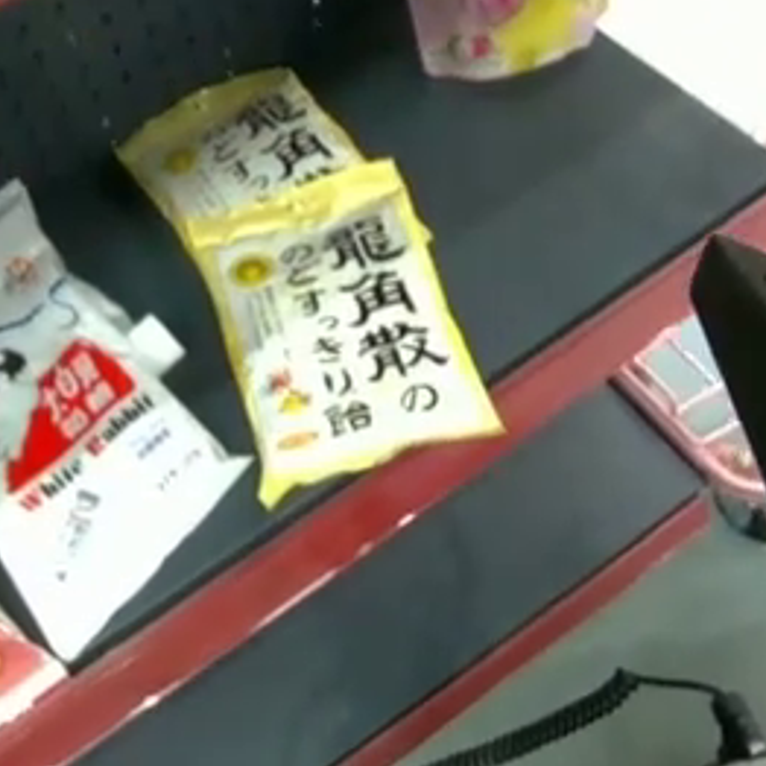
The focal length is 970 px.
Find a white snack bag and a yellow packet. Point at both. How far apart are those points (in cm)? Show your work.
White snack bag: pixel (68, 451), depth ≈ 51.9 cm
Yellow packet: pixel (349, 352), depth ≈ 53.8 cm
Offset in the image plane ≈ 16.1 cm
Depth offset = 53.8 - 51.9 = 1.9 cm
Distance = sqrt(offset in the image plane^2 + depth offset^2) = sqrt(16.1^2 + 1.9^2) = 16.2 cm
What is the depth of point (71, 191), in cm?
65.9
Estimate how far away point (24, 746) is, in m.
0.49
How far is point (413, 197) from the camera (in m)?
0.62
